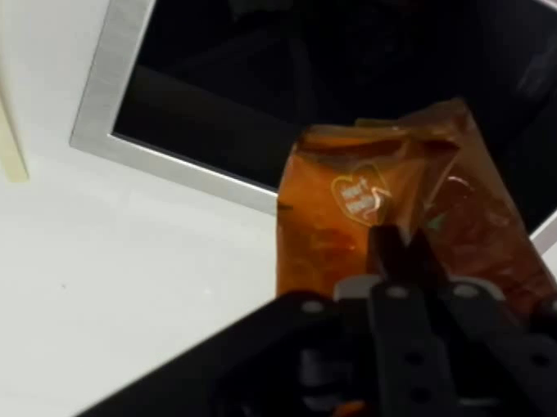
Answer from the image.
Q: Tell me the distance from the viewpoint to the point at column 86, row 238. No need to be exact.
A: 37cm.
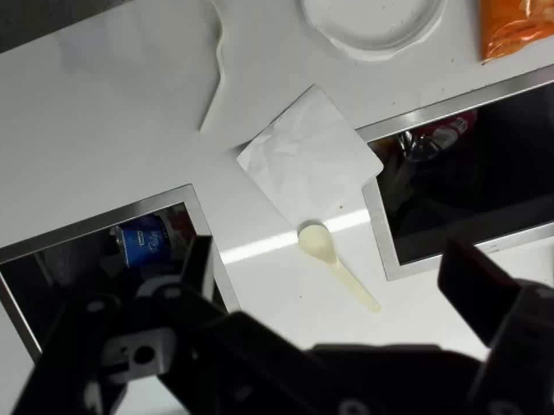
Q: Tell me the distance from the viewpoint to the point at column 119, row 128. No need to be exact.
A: 46cm.
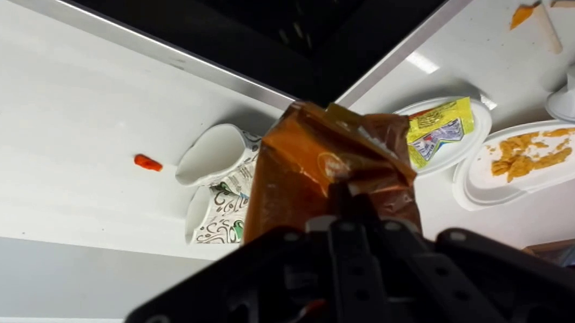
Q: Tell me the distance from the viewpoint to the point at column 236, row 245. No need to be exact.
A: 59cm.
